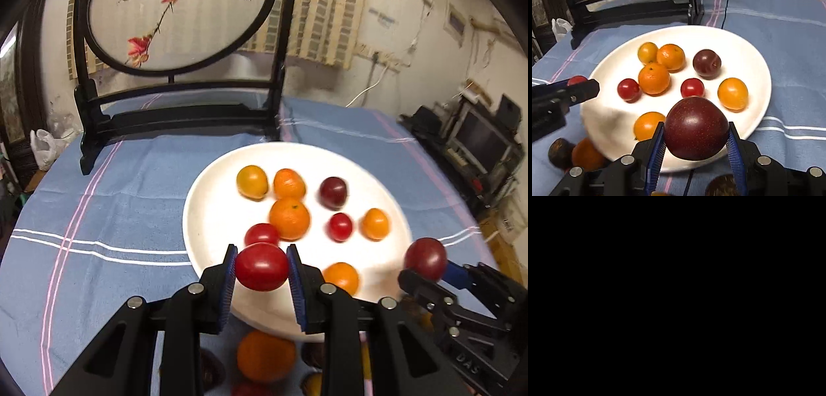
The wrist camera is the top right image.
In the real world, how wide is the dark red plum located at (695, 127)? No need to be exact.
Around 4 cm
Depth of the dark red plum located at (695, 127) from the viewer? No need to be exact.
Around 10 cm
